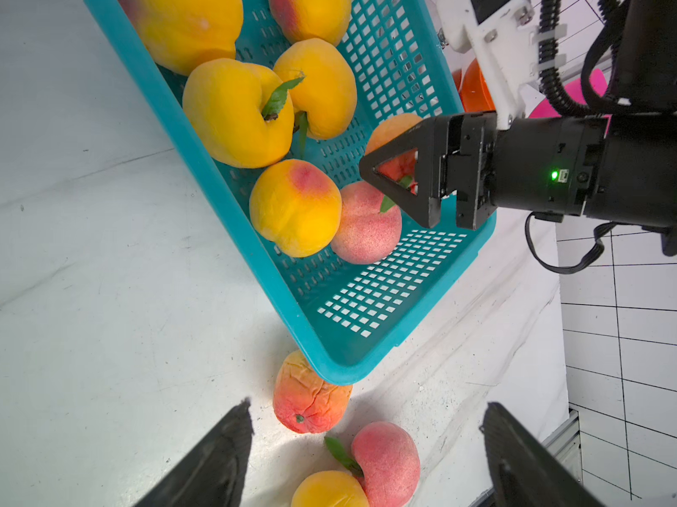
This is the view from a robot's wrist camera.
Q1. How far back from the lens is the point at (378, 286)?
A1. Roughly 28 cm.

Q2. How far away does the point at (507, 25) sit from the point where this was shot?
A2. It's about 16 cm away.

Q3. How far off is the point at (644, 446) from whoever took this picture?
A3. The point at (644, 446) sits about 52 cm away.

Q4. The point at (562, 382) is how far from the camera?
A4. Roughly 61 cm from the viewpoint.

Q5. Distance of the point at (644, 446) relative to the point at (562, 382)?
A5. Looks like 16 cm.

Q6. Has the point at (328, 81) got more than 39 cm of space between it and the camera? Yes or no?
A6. No

